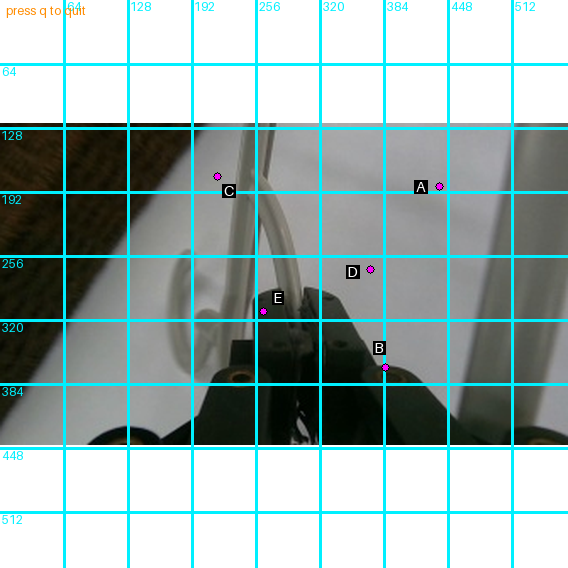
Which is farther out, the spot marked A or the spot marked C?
spot marked C

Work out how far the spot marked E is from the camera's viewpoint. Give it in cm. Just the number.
10.1

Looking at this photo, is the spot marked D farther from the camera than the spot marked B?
yes

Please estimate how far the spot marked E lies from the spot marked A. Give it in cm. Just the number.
13.3

